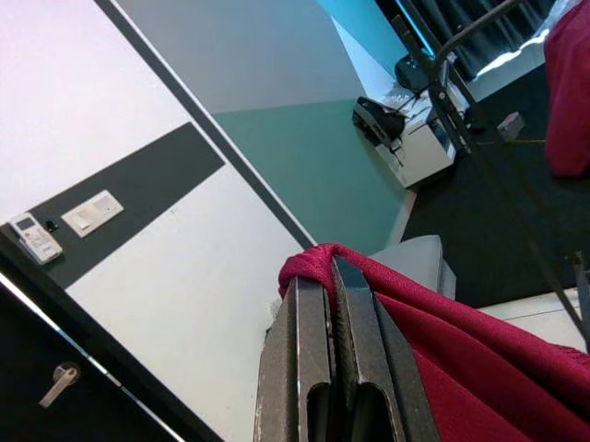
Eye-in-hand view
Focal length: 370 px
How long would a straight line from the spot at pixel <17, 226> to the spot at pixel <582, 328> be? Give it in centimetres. Around 139 centimetres.
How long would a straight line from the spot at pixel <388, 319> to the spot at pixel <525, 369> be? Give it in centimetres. Around 5 centimetres.
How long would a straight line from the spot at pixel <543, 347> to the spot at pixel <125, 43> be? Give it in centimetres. Around 157 centimetres.
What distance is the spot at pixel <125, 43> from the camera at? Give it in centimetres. Looks like 135 centimetres.
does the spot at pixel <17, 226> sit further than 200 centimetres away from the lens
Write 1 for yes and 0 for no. 0
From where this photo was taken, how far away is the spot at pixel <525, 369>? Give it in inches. It's about 4 inches away.
